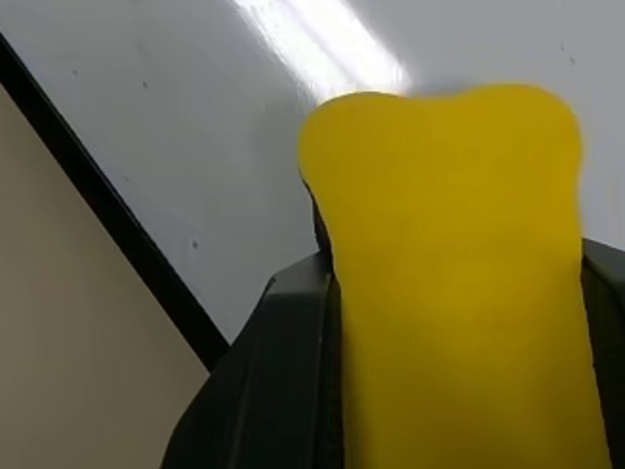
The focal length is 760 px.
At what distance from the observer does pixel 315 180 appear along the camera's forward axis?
0.092 m

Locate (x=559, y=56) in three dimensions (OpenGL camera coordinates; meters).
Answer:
(0.043, 0.031, -0.127)

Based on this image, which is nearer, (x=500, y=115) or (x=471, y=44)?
(x=500, y=115)

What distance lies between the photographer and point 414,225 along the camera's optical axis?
8.8 cm

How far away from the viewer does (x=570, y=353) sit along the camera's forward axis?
0.262 ft

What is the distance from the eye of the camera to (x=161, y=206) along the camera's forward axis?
0.398ft

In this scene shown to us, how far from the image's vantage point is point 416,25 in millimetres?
128

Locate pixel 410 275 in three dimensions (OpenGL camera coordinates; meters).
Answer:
(0.011, -0.005, -0.085)

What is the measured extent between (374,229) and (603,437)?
3.3cm

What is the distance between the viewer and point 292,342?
0.075 m

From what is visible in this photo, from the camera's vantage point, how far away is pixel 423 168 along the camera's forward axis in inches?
3.58

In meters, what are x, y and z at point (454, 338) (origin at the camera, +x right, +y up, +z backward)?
(0.016, -0.011, -0.082)

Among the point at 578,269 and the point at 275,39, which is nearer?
the point at 578,269

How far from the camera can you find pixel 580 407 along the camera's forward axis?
0.077 meters

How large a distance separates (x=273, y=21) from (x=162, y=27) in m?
0.018

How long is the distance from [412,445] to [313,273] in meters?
0.023

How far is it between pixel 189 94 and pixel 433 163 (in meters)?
0.049

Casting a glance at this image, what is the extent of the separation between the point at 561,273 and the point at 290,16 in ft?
0.219

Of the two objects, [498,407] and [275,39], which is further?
[275,39]

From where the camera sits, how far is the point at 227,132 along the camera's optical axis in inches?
4.83

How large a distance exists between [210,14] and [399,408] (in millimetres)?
76
